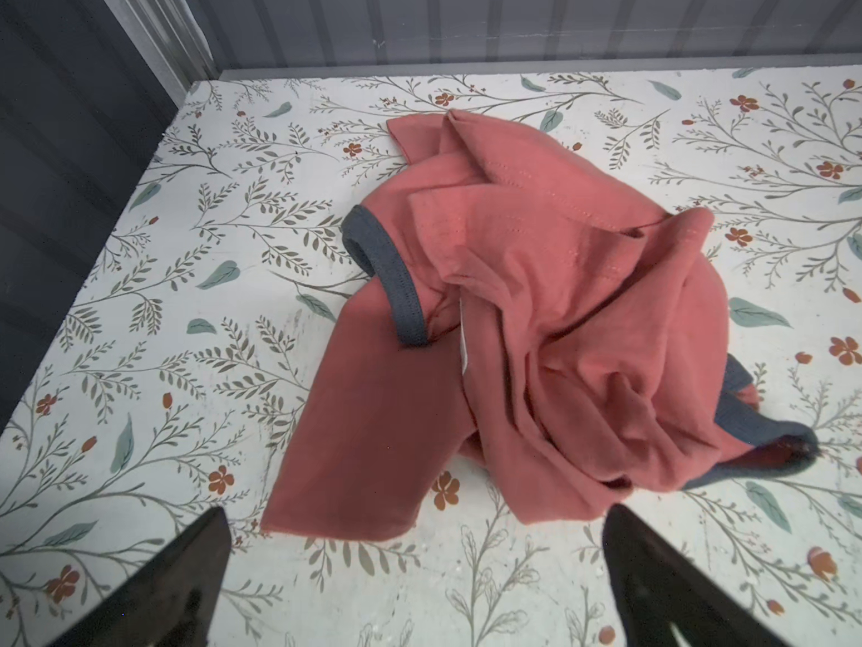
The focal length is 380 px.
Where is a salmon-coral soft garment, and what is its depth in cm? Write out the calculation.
Pixel: (442, 367)
Edges: (504, 121), (543, 520)
Apparent size = √((543 − 504)² + (520 − 121)²) = 401 px
True size ≈ 18.2 cm
Distance = focal length × true size ÷ apparent size = 380 × 18.2 ÷ 401 = 17.2 cm
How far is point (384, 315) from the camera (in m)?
0.23
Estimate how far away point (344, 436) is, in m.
0.19
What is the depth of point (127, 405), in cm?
23.9
